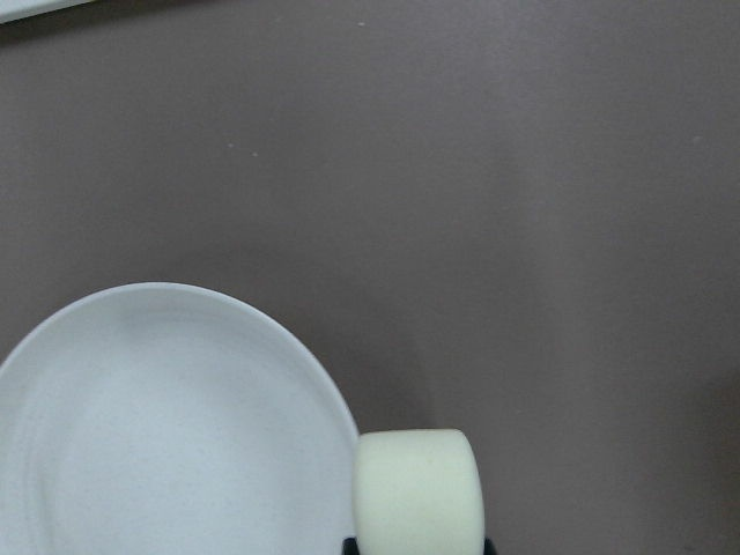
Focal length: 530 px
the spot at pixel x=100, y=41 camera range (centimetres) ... 30.3
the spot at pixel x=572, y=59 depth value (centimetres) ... 26.6
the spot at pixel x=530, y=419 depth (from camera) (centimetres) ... 25.1
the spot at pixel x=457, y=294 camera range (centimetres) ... 26.1
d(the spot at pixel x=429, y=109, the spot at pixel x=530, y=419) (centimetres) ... 16.0
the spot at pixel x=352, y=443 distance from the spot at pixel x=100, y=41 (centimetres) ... 26.2
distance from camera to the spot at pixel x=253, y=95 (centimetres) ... 28.6
